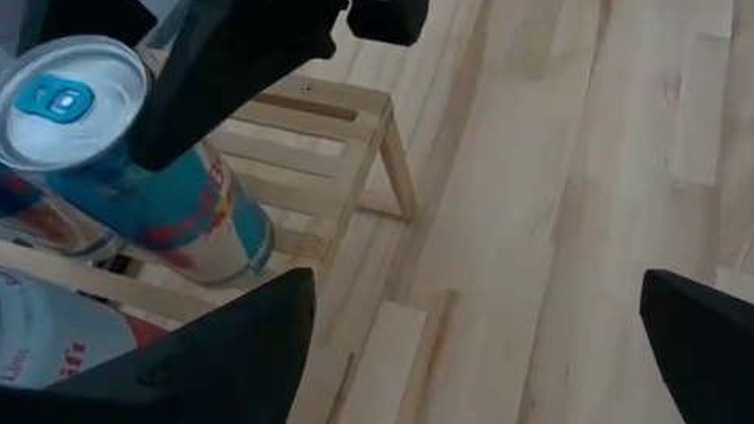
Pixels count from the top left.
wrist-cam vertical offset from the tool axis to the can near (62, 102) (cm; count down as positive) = -3.2
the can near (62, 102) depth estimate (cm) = 16.2
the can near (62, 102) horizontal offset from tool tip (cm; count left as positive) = 13.1
